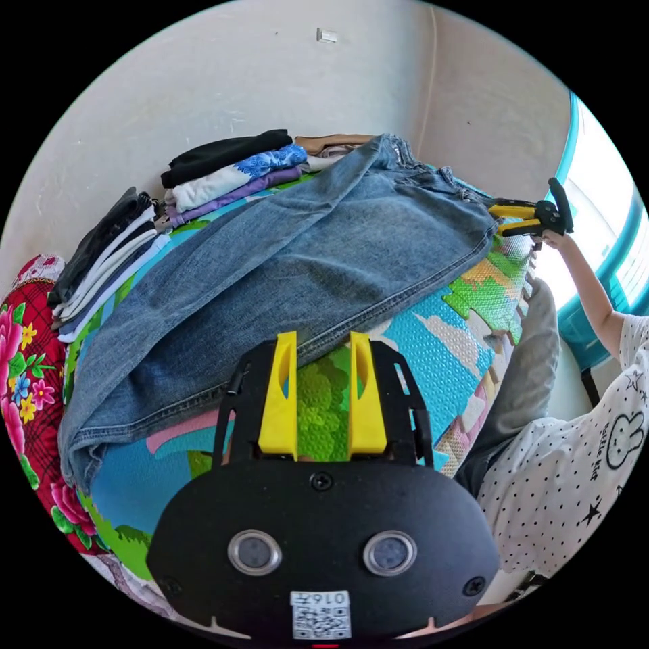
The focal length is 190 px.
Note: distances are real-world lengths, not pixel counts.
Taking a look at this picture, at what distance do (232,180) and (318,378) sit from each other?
477mm

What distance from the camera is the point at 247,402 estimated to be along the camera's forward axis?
75 millimetres

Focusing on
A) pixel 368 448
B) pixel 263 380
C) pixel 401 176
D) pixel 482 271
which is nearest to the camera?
pixel 368 448

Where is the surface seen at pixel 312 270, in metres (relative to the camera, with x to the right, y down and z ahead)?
(-0.017, -0.074, 0.230)

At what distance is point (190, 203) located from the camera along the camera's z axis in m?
0.313

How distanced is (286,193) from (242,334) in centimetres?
29.6

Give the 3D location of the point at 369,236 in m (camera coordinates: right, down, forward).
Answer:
(0.064, -0.140, 0.262)

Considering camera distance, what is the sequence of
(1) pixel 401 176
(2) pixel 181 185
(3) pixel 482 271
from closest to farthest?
(3) pixel 482 271 → (2) pixel 181 185 → (1) pixel 401 176

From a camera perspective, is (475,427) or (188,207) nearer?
(475,427)

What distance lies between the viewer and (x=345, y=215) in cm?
28.5

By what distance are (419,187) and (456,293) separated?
300mm

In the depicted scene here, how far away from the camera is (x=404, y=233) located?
0.267 m

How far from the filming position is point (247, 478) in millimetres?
44

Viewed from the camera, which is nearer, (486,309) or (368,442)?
(368,442)

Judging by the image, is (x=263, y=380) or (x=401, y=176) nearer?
(x=263, y=380)

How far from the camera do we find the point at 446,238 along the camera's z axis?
26.9cm

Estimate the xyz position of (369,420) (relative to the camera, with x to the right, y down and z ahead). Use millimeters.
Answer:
(17, 35, 69)

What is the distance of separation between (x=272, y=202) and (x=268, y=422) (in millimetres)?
357

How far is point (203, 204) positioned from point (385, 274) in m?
0.451

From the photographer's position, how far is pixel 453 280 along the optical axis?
0.750 ft

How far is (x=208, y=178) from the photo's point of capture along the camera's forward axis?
0.308 m

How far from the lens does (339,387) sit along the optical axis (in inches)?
6.76

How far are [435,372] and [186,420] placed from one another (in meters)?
0.264
